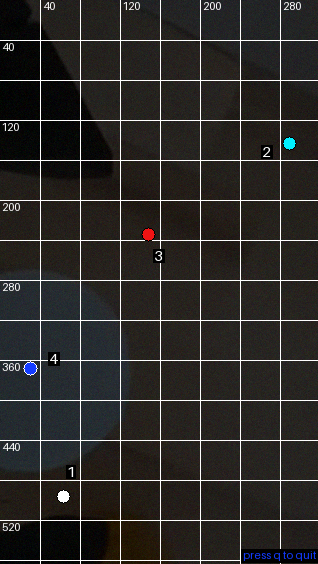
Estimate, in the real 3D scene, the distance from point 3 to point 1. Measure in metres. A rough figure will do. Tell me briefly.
The direct distance between point 3 and point 1 works out to 0.09 meters.
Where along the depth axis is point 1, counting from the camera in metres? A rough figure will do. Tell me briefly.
The estimated depth of point 1 from the camera is 0.21 meters.
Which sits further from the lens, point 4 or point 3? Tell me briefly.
Of point 3 and point 4, the camera is farther from point 3.
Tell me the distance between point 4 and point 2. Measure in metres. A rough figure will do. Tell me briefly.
The distance separating point 4 and point 2 is roughly 0.13 meters.
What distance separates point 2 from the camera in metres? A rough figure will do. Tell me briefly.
Point 2 lies at roughly 0.22 meters from the camera.
